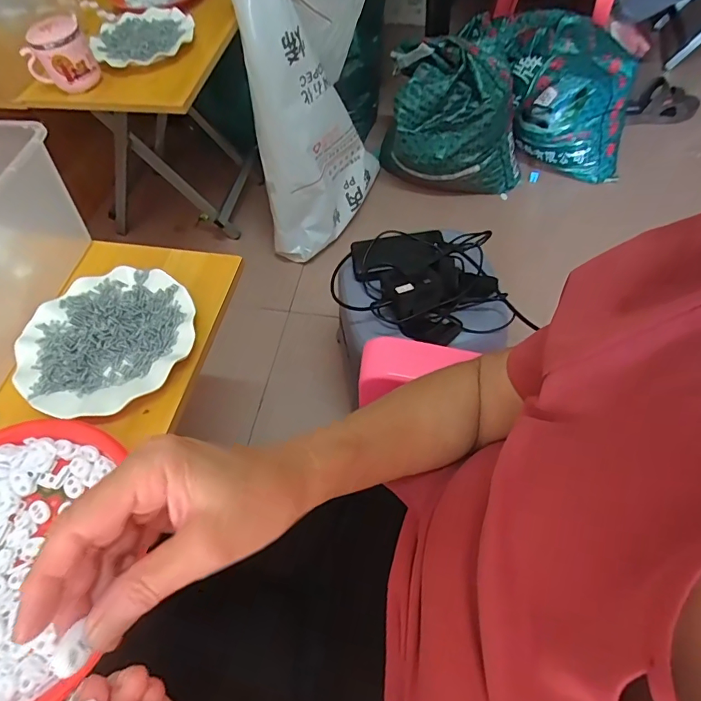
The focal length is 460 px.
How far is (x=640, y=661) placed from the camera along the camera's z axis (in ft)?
0.582

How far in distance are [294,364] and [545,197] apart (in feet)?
2.510

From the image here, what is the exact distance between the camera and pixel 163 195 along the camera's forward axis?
1.120 metres

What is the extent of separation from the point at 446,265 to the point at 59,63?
2.168 ft

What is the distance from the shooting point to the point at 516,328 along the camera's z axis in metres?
0.674

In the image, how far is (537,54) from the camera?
38.45 inches

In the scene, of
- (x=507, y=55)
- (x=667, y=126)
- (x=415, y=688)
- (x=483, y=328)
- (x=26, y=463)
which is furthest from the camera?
(x=667, y=126)

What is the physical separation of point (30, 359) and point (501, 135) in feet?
3.373

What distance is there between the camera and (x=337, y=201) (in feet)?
3.601

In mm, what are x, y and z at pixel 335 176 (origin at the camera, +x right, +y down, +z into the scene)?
(-34, -405, 1064)

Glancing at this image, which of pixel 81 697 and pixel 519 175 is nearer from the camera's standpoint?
pixel 81 697

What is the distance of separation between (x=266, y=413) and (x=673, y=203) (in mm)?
1199

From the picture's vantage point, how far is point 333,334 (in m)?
1.068

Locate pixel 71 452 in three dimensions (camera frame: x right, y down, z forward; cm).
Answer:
(-26.1, 9.5, 42.9)

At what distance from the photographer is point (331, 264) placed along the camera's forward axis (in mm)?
1159

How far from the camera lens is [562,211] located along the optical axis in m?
1.184

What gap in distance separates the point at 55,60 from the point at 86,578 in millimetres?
795

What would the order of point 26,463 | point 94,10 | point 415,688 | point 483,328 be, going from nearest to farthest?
point 415,688, point 26,463, point 483,328, point 94,10

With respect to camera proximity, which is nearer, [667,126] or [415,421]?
[415,421]

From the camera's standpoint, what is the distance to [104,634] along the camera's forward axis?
197 mm

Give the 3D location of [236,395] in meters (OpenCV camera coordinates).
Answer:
(-0.243, 0.096, 0.973)

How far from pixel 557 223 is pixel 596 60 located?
37.6 centimetres
